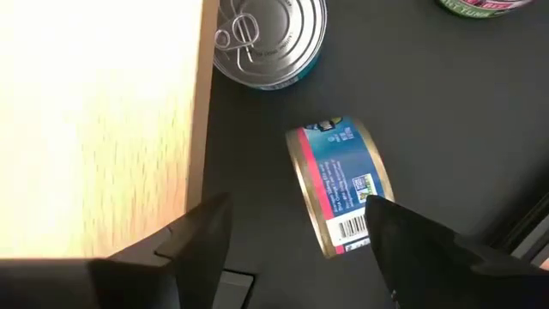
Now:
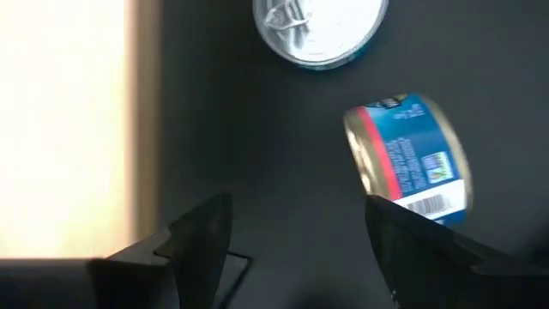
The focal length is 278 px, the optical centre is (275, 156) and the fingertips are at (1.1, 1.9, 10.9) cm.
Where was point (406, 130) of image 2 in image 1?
[338, 152]
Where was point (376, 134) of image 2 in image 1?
[311, 155]
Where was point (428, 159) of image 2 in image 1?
[357, 180]
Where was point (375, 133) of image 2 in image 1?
[310, 155]
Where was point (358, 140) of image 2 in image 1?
[295, 161]
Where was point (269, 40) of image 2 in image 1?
[218, 62]
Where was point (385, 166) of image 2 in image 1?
[318, 186]
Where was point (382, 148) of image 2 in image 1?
[315, 169]
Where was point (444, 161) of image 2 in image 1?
[371, 183]
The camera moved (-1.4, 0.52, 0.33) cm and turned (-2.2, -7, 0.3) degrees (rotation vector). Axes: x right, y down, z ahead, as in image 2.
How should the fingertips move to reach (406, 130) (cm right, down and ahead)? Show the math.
In image 1: (338, 152)
Lens distortion: small
Corrected for the turn = (338, 152) rotated by (2.2, 7, -0.3) degrees = (375, 141)
Shift in x = 375 − 406 = -31 px
Pixels from centre = 375 − 275 = 100 px
Depth = (focal length × move right − pixels from centre × move ahead) / shift = (278 × (-1.4) − 100 × 0.33) / (-31) = (-389.2 − 33) / (-31) = -422.2 / (-31) = 13.6 cm
Right of the camera = (x − centre x) × depth / focal length = (406 − 275) × 13.6 / 278 = 6.4 cm
Down from the camera = (y − centre y) × depth / focal length = (130 − 156) × 13.6 / 278 = -1.3 cm
Offset = (right, down, depth) − fingertips = (6.4, -1.3, 13.6) − (1.1, 1.9, 10.9) = (5.3, -3.2, 2.7) cm
Between the fingers? no
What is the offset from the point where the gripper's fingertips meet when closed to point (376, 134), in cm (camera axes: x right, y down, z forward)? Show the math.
In image 1: (311, 155)
Lens distortion: small
Corrected for the turn = (311, 155) rotated by (2.2, 7, -0.3) degrees = (346, 144)
Shift in x = 346 − 376 = -30 px
Pixels from centre = 346 − 275 = 71 px
Depth = (focal length × move right − pixels from centre × move ahead) / shift = (278 × (-1.4) − 71 × 0.33) / (-30) = (-389.2 − 23.43) / (-30) = -412.63 / (-30) = 13.8 cm
Right of the camera = (x − centre x) × depth / focal length = (376 − 275) × 13.8 / 278 = 5.0 cm
Down from the camera = (y − centre y) × depth / focal length = (134 − 156) × 13.8 / 278 = -1.1 cm
Offset = (right, down, depth) − fingertips = (5.0, -1.1, 13.8) − (1.1, 1.9, 10.9) = (3.9, -3.0, 2.9) cm
Between the fingers? no
